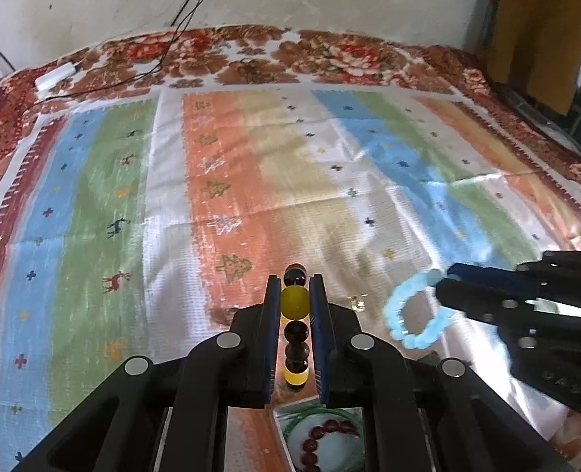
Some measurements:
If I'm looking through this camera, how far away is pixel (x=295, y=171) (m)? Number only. 0.458
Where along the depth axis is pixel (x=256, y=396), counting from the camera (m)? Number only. 0.069
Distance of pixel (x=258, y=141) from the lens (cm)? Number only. 50.6
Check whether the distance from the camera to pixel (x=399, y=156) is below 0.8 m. Yes
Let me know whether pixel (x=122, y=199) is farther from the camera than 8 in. Yes
